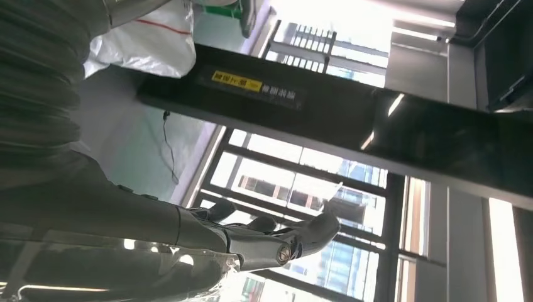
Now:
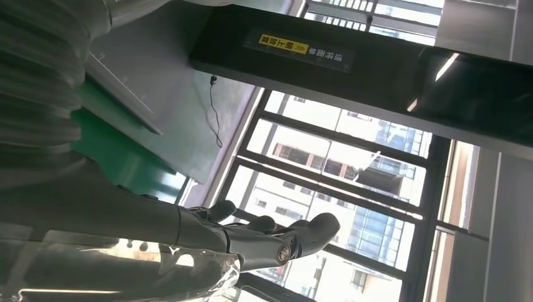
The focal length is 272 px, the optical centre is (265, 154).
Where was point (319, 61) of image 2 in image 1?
[272, 99]
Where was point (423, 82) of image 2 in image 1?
[373, 121]
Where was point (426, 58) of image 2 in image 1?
[375, 97]
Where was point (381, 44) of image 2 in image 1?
[332, 84]
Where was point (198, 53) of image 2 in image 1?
[148, 87]
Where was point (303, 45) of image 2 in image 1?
[257, 83]
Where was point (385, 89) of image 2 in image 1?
[338, 127]
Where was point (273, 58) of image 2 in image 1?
[227, 95]
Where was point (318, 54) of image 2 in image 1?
[271, 92]
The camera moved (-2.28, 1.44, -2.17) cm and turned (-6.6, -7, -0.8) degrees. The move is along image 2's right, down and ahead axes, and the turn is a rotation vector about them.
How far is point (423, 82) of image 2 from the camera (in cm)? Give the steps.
In image 1: (373, 121)
Lens distortion: small
Corrected for the turn = (373, 121) rotated by (6.6, 7, 0.8) degrees = (417, 87)
Shift in x = 417 − 423 = -6 px, too small to triangulate
Depth by eye ≈ 47.2 cm
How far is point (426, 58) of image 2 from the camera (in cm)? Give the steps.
In image 1: (375, 97)
Lens distortion: small
Corrected for the turn = (375, 97) rotated by (6.6, 7, 0.8) degrees = (421, 61)
Shift in x = 421 − 426 = -5 px, too small to triangulate
Depth by eye ≈ 48.1 cm
